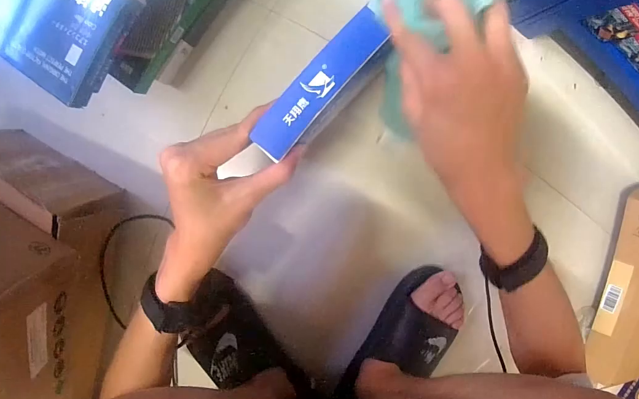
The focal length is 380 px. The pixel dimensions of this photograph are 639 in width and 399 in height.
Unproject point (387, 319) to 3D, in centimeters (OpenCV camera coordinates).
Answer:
(9.7, 17.5, 52.6)

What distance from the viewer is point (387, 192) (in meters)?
0.52

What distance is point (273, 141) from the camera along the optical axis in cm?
27.4

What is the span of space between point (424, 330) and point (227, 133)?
0.38m

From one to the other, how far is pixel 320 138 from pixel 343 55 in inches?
9.24

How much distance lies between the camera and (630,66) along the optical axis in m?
0.39

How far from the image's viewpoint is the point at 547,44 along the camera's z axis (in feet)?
1.57

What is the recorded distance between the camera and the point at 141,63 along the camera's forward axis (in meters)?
0.37

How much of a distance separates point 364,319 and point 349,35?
1.352ft

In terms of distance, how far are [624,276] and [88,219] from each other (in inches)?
32.56

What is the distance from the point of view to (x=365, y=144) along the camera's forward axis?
505 mm

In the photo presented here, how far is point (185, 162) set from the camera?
0.835 ft

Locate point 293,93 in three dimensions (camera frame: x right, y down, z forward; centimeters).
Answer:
(-2.0, -7.7, 26.9)

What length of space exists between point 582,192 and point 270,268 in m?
0.52

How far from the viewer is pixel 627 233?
484 mm

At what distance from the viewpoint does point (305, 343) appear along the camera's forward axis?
0.54 meters

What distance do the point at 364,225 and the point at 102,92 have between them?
0.44m

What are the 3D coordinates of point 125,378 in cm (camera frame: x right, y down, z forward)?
(-20.0, 17.4, 31.2)
